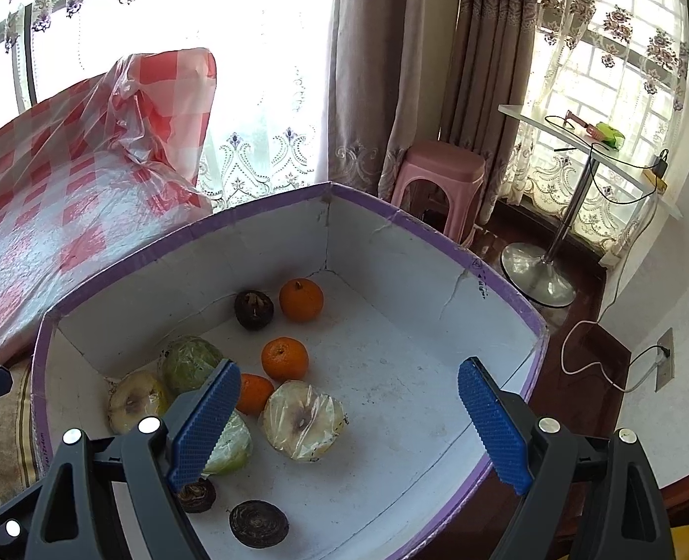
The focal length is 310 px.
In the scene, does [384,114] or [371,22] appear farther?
[384,114]

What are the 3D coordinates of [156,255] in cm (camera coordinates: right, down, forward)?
(-15.6, -2.1, 21.8)

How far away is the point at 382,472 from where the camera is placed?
20.7 centimetres

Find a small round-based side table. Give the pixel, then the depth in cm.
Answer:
(568,222), 101.4 cm

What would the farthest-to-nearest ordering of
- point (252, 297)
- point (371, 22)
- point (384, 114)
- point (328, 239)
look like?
point (384, 114)
point (371, 22)
point (328, 239)
point (252, 297)

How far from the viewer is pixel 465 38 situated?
0.946 m

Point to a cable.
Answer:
(663, 360)

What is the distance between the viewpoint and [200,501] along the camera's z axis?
16.1cm

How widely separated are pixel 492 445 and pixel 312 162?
3.938ft

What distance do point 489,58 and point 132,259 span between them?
1402 millimetres

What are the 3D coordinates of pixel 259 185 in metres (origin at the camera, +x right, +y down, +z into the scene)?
(-0.330, -0.367, 1.111)

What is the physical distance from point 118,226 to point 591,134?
1438mm

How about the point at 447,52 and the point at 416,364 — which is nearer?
the point at 416,364

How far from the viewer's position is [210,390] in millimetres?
90

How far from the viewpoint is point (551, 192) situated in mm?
1310

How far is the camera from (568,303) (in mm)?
1111

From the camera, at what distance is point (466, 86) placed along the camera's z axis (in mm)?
1088

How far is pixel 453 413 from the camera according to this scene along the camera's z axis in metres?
0.243

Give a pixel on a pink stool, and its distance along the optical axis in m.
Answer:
(440, 177), 0.956 m

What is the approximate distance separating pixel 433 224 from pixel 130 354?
1375mm
